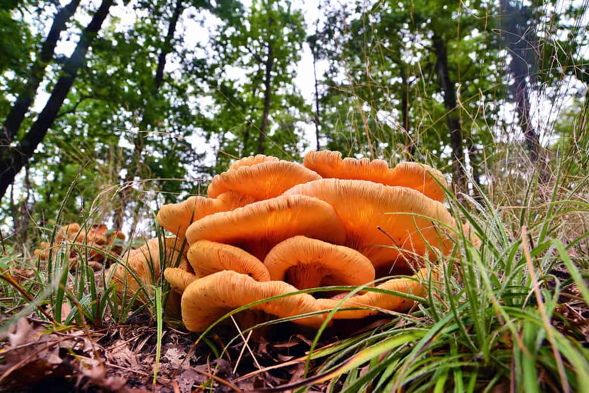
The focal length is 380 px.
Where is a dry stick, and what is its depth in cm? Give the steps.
Position in the image: (245, 345)
Opposite edges: (232, 315), (258, 369)
Size in the image = √((258 - 232)² + (369 - 315)²) = 60 px
True size ≈ 3.6 cm
Depth = focal length × true size / size in the image = 380 × 3.6 / 60 = 22.8 cm
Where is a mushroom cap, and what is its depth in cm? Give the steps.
Position in the image: (384, 215)
Opposite edges: (293, 187), (452, 242)
Size in the image = √((452 - 293)² + (242 - 187)²) = 168 px
True size ≈ 11.8 cm
Depth = focal length × true size / size in the image = 380 × 11.8 / 168 = 26.7 cm
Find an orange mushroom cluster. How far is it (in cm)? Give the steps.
Position in the image: (308, 236)
Opposite edges: (164, 271), (449, 214)
Size in the image = √((449 - 164)² + (271 - 214)²) = 291 px
True size ≈ 20.1 cm
Depth = focal length × true size / size in the image = 380 × 20.1 / 291 = 26.2 cm
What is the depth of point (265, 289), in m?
0.221
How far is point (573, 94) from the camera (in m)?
0.330
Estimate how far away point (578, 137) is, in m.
0.314
